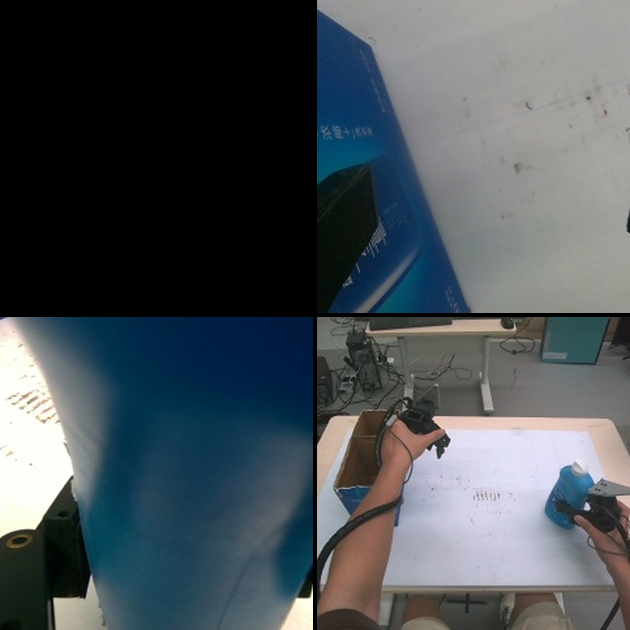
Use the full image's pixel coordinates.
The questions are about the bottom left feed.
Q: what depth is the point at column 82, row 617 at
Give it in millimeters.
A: Estimated at 132 millimeters.
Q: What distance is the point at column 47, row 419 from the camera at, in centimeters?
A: It's 23.8 centimeters away.
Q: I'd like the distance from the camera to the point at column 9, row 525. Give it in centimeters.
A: The point at column 9, row 525 sits about 16.6 centimeters away.
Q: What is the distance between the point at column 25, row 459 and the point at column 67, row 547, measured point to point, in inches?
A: Roughly 5.9 inches.
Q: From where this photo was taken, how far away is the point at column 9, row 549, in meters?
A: Approximately 0.066 meters.
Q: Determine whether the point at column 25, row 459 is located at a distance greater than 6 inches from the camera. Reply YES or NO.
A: YES
